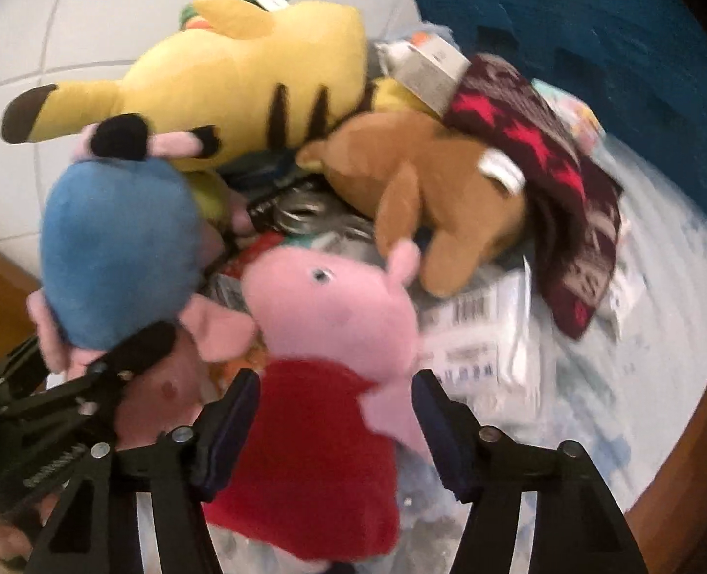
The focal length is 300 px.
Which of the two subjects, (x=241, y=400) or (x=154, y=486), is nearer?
(x=154, y=486)

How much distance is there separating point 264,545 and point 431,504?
0.439 feet

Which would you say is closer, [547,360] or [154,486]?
[154,486]

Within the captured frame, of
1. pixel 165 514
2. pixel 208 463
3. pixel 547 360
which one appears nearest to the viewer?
pixel 165 514

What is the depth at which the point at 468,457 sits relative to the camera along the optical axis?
0.07 m

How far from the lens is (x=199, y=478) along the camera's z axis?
0.06 m

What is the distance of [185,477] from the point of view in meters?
0.06

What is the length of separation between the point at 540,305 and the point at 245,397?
0.19 m

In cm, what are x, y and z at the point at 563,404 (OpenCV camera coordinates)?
(13.9, 7.5, 15.1)

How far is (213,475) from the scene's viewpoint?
0.06 m

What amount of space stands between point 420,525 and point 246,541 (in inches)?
5.51

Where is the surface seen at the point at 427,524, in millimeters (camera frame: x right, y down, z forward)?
(51, 152, 145)

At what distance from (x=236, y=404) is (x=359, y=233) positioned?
156 millimetres

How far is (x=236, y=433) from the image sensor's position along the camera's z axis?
0.09 m

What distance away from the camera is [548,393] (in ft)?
0.52

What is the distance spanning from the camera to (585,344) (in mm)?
162

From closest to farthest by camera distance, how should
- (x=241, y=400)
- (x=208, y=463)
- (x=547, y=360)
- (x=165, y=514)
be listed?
(x=165, y=514) → (x=208, y=463) → (x=241, y=400) → (x=547, y=360)

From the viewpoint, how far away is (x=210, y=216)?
0.20 m

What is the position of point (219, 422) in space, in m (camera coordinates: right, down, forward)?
(-0.041, 0.042, 0.079)

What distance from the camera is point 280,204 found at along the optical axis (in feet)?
0.72

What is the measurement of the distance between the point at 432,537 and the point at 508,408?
0.10 meters

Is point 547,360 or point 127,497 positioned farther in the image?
point 547,360

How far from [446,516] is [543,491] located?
12.5cm
